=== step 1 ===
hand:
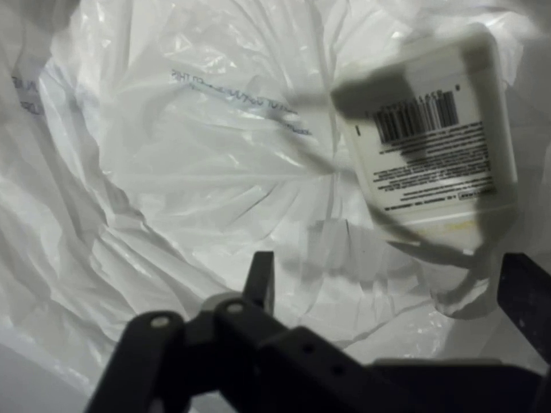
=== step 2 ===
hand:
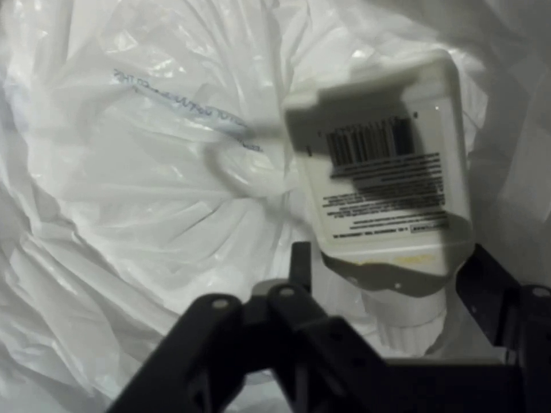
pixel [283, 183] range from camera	18 centimeters
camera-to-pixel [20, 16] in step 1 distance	21 centimeters
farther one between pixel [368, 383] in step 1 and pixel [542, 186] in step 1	pixel [542, 186] in step 1
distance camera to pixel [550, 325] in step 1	12 centimeters
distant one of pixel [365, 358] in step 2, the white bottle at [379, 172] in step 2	the white bottle at [379, 172] in step 2
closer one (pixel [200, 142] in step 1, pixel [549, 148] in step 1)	pixel [549, 148] in step 1
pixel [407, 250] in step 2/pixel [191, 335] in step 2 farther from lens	pixel [407, 250] in step 2
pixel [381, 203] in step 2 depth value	13 centimeters
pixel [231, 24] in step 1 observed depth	18 centimeters
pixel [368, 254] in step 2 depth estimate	15 centimeters
